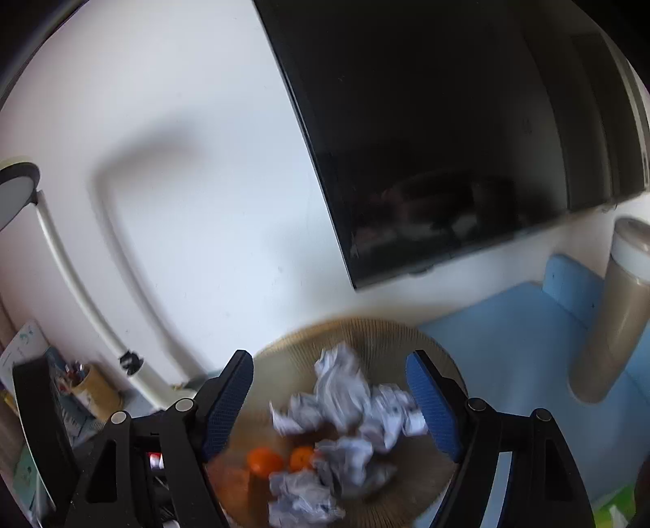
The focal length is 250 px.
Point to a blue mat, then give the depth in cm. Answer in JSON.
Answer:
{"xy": [508, 345], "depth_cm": 26.8}

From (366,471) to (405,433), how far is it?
5.3 centimetres

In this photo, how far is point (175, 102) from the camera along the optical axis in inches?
7.47

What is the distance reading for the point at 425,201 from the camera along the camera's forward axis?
0.579ft

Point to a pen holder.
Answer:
[95, 389]

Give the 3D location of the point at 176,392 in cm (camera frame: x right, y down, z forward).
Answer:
(-25.6, 17.9, 34.1)

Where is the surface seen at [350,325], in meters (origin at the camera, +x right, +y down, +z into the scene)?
(0.029, 0.048, 0.312)

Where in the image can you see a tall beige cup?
(617, 308)

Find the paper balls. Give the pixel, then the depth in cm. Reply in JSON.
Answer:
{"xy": [341, 389], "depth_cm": 21.5}

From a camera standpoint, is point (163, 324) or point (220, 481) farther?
point (163, 324)

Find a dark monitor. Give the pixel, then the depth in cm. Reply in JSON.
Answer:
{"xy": [447, 141], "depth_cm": 15.4}

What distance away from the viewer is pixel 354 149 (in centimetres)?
15.6

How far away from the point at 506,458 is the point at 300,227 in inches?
13.47

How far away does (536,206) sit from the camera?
0.179m

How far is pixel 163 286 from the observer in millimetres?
301

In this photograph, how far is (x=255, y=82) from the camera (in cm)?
19.4

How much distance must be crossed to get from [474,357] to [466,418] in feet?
0.886

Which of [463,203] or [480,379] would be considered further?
[480,379]

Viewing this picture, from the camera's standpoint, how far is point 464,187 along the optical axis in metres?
0.171

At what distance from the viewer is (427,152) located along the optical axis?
0.518 feet

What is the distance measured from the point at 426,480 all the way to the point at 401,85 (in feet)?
0.977

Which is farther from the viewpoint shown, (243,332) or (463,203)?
(243,332)
